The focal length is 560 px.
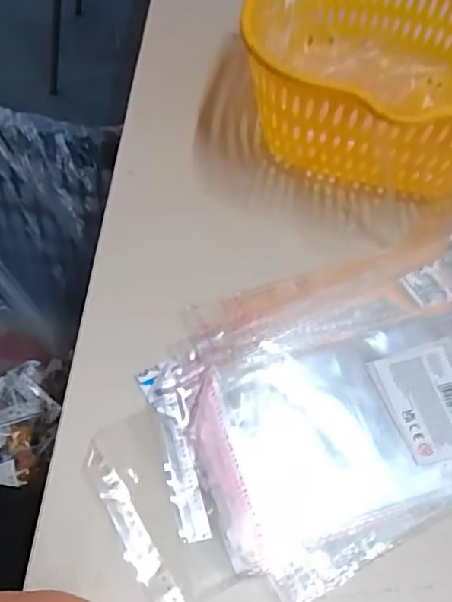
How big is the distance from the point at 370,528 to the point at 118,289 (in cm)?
19.2

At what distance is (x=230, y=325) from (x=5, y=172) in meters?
0.749

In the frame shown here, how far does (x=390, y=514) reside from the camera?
26.6 centimetres

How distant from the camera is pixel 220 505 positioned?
25.7cm

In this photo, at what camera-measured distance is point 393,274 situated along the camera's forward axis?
35.5 centimetres

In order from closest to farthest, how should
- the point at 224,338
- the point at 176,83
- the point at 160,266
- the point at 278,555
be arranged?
1. the point at 278,555
2. the point at 224,338
3. the point at 160,266
4. the point at 176,83

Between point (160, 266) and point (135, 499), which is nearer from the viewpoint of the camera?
point (135, 499)

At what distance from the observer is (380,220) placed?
1.303ft

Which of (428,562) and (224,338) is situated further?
(224,338)

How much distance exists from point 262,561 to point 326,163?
25.5cm

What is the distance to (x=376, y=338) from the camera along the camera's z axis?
1.054ft

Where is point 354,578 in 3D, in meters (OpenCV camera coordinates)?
(0.061, 0.130, 0.249)

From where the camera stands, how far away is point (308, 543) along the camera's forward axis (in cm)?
25.2

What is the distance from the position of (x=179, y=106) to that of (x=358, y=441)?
28.3cm

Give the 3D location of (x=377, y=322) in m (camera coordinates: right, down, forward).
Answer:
(0.084, 0.015, 0.330)

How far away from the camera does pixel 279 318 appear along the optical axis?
0.330m

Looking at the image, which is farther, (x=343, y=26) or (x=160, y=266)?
(x=343, y=26)

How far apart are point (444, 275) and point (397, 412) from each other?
9.8 cm

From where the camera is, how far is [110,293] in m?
0.334

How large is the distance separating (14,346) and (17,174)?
12.35 inches

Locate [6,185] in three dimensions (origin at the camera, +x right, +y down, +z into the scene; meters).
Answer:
(-0.372, -0.185, 0.977)

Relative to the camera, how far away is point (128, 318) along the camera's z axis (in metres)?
0.324

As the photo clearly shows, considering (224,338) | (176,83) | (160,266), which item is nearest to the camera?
(224,338)
